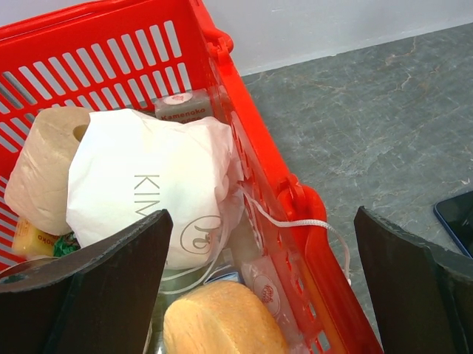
The lateral offset of the white bag at <152, 165> from the gripper fingertips is 79 millimeters to the left.
The lateral offset of the paper roll at <35, 195> from the gripper fingertips is 234 millimeters to the left.
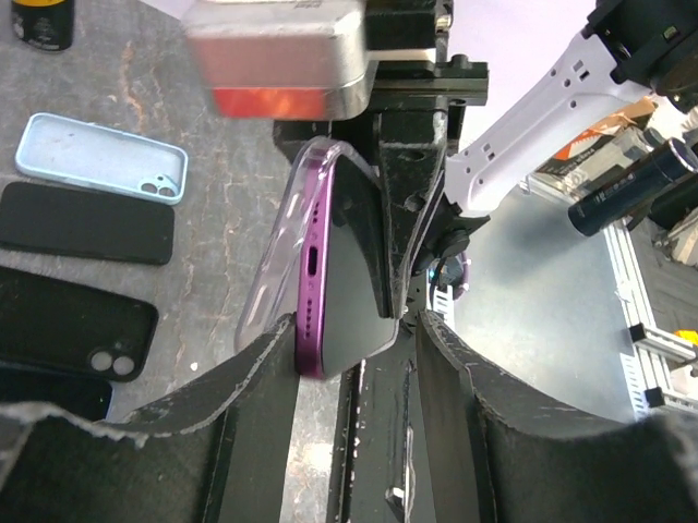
The lateral offset of the purple phone at <347, 326> from the gripper fingertips is 3 millimeters to the left.
The lateral offset of the black case at <55, 220> from the gripper fingertips is 282 millimeters to the left.
